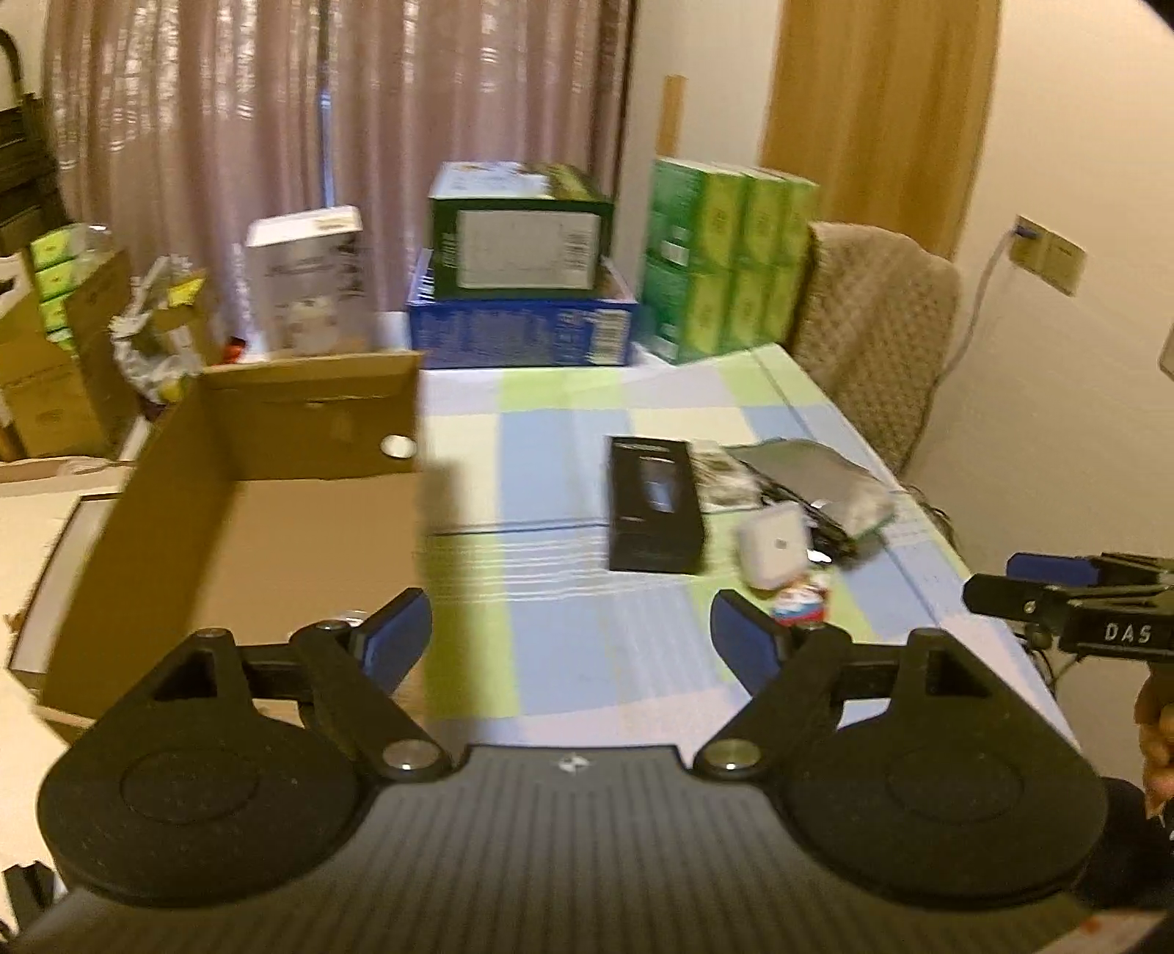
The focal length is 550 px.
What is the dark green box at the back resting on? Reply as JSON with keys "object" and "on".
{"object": "dark green box", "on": "blue box"}

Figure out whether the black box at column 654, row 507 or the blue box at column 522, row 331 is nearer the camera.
black box

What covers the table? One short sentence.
The table is covered with a checked cloth in blue, green and white.

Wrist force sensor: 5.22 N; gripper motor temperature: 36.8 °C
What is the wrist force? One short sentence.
The wrist force is 5.22 N.

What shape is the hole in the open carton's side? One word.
Round

